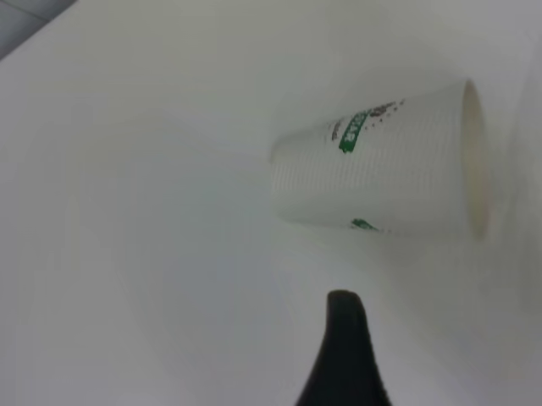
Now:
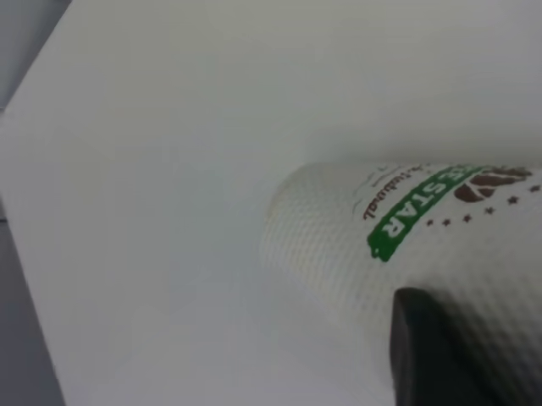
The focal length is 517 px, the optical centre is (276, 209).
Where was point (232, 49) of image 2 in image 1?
[199, 67]
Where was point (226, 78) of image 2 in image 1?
[192, 85]
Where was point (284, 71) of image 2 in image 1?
[237, 83]
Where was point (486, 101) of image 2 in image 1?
[357, 106]
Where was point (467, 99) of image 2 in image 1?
[348, 105]
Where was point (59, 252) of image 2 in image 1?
[1, 222]
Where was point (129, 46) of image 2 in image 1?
[107, 58]
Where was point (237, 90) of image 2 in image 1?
[200, 94]
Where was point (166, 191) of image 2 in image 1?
[130, 164]
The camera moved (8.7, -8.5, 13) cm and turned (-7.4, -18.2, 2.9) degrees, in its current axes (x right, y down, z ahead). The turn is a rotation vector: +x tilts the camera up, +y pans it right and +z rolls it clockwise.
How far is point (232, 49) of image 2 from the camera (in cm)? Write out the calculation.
Match in image 1: (199, 67)
Lens distortion: small
Corrected for the turn = (199, 67) rotated by (7.4, 18.2, -2.9) degrees = (356, -9)
Shift in x = 356 - 232 = 124 px
Pixels from centre = 356 - 276 = 80 px
Depth = (focal length * move right - pixels from centre * move ahead) / shift = (517 * 8.7 - 80 * 13) / 124 = (4497.9 - 1040) / 124 = 3457.9 / 124 = 27.9 cm
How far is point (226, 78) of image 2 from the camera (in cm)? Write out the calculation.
Match in image 1: (192, 85)
Lens distortion: small
Corrected for the turn = (192, 85) rotated by (7.4, 18.2, -2.9) degrees = (350, 12)
Shift in x = 350 - 226 = 124 px
Pixels from centre = 350 - 276 = 74 px
Depth = (focal length * move right - pixels from centre * move ahead) / shift = (517 * 8.7 - 74 * 13) / 124 = (4497.9 - 962) / 124 = 3535.9 / 124 = 28.5 cm
